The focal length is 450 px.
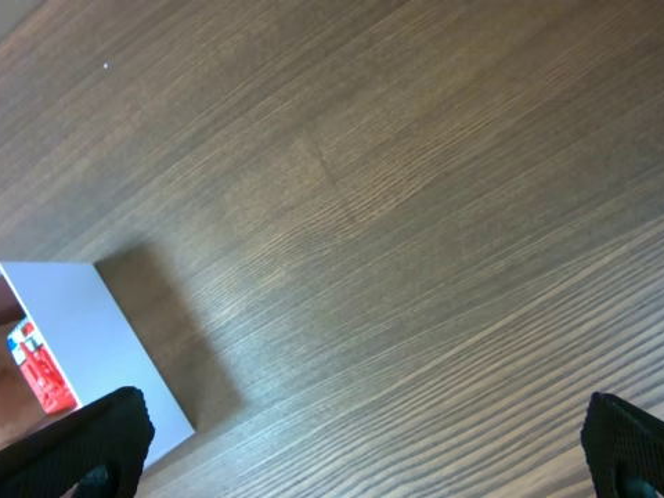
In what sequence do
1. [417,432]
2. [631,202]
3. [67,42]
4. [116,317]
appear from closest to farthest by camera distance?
1. [631,202]
2. [417,432]
3. [116,317]
4. [67,42]

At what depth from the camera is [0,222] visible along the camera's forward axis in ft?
1.589

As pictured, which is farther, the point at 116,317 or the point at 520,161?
the point at 116,317

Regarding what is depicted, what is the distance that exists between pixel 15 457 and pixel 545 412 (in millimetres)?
343

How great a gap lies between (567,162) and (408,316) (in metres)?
0.171

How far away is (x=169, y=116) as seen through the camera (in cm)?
43.2

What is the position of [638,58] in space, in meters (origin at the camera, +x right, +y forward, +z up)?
(0.230, 0.317, 0.143)

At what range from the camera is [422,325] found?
35.5cm

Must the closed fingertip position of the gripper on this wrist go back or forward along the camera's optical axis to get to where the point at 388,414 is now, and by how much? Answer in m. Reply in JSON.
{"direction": "forward", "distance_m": 0.265}

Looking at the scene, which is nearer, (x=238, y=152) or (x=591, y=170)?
(x=591, y=170)

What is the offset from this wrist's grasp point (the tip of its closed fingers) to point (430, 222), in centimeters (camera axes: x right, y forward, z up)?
(7.3, 26.2, 5.6)

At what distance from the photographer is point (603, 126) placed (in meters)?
0.322

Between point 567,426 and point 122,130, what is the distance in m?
0.468

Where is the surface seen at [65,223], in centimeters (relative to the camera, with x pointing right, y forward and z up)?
(-26.2, 46.1, 2.5)

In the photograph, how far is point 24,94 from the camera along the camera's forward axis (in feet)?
1.586

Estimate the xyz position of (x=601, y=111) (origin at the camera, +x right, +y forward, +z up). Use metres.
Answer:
(0.204, 0.323, 0.104)

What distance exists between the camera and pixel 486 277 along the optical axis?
0.342 meters

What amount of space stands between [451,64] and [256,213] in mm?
207

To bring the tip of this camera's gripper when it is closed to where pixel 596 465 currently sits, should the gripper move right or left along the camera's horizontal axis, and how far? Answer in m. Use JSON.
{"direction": "right", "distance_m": 0.046}

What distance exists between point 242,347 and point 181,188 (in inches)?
6.15

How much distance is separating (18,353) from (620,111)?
1.660 ft

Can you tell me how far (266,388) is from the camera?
391mm

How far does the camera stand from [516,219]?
1.107ft

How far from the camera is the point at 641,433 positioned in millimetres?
71

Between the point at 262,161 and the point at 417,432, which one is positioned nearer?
the point at 417,432

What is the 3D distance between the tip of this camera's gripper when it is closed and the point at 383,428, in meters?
0.290

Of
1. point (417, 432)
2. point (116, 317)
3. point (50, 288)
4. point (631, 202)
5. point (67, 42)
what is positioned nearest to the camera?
point (631, 202)
